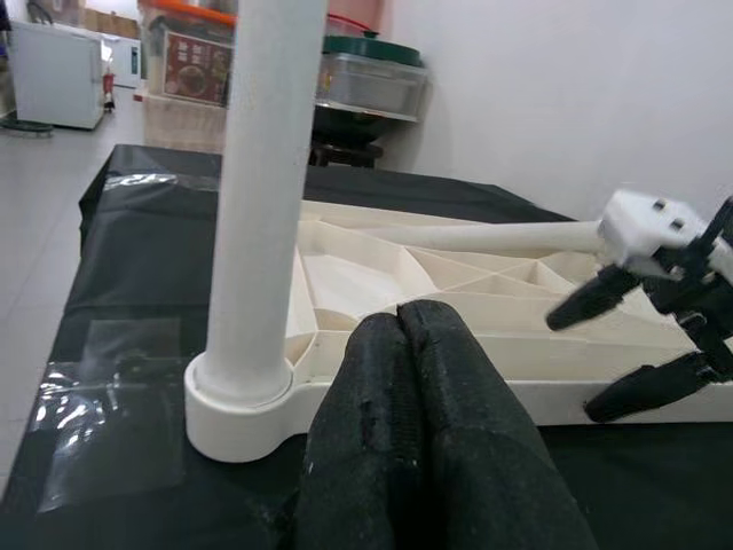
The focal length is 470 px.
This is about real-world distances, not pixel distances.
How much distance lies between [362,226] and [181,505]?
393mm

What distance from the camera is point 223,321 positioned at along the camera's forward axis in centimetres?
23.1

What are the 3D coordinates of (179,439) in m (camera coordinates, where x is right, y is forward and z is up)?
(-0.105, 0.255, -0.091)

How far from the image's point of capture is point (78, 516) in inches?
8.15

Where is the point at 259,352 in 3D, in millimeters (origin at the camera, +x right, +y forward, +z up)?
(-56, 237, -40)

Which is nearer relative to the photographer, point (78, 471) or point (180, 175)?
point (78, 471)

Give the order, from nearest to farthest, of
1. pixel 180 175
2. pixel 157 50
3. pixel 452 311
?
pixel 452 311 → pixel 180 175 → pixel 157 50

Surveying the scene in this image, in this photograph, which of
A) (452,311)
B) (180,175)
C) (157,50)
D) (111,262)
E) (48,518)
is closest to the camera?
(452,311)

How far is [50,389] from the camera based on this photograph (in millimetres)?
272

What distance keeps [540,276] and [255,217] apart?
1.281ft

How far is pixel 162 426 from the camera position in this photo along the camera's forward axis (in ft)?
0.856

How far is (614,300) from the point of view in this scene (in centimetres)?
27.7

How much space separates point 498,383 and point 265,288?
17.0 cm

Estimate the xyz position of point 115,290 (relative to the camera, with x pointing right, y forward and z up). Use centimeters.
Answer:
(-21.1, 38.6, -1.4)

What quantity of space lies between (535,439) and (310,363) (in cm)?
21.9

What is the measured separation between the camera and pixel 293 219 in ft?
0.726

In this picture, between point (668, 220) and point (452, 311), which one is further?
point (668, 220)

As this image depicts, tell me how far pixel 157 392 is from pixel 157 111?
1.514m

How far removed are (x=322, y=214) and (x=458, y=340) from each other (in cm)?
50.6

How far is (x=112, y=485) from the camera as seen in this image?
0.223 metres

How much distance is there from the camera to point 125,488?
0.222 metres

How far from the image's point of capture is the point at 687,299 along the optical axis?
0.243 metres

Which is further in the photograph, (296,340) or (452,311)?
(296,340)
